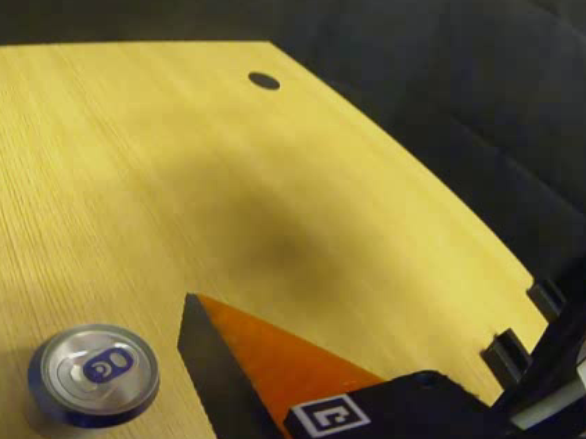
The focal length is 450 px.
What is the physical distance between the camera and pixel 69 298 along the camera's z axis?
308 millimetres

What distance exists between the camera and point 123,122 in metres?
0.473

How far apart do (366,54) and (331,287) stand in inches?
25.46

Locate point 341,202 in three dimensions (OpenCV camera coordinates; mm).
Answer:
(60, -20, 549)

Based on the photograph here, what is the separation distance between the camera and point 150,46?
0.621 metres

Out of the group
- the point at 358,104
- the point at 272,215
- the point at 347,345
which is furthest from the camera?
the point at 358,104

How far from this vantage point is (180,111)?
537 mm

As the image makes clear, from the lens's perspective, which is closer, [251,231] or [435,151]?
[251,231]

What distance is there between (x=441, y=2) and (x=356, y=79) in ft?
0.927

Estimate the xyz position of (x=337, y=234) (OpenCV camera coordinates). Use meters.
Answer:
(0.051, 0.020, 0.505)

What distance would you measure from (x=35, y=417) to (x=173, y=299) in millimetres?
154

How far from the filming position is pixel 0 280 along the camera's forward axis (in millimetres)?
284

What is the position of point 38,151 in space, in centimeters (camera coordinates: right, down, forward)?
(-25.2, -7.4, 38.3)

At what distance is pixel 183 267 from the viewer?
15.03 inches

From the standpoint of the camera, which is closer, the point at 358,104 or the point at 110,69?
the point at 110,69

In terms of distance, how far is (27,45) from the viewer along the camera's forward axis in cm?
47.8

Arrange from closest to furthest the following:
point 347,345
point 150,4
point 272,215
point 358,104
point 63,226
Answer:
1. point 63,226
2. point 347,345
3. point 272,215
4. point 150,4
5. point 358,104

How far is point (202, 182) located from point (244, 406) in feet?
1.268

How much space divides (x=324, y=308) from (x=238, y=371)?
0.318 metres

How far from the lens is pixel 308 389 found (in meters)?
0.107

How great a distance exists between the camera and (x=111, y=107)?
48.0 cm

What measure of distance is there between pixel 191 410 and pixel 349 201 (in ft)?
1.125

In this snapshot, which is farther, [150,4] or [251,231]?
[150,4]
